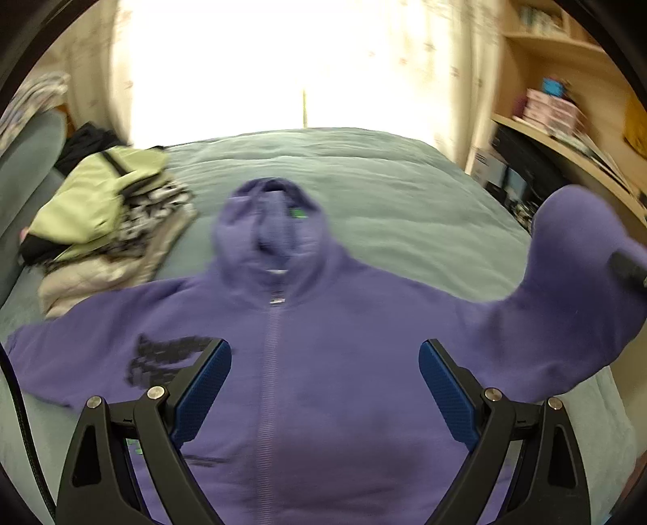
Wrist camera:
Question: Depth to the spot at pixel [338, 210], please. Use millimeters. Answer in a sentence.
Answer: The estimated depth of the spot at pixel [338, 210] from the camera is 481 millimeters.

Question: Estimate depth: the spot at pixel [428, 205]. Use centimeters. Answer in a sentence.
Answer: The range from the camera to the spot at pixel [428, 205] is 51.7 centimeters.

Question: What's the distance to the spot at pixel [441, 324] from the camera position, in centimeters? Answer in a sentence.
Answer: In camera coordinates, the spot at pixel [441, 324] has a depth of 29.1 centimeters.

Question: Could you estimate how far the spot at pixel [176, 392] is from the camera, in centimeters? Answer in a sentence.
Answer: Looking through the camera, the spot at pixel [176, 392] is about 6.7 centimeters away.

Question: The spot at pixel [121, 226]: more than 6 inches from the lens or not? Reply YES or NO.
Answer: YES.

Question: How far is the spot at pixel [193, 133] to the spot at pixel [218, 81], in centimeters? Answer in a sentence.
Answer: The distance of the spot at pixel [193, 133] from the spot at pixel [218, 81] is about 28.4 centimeters.

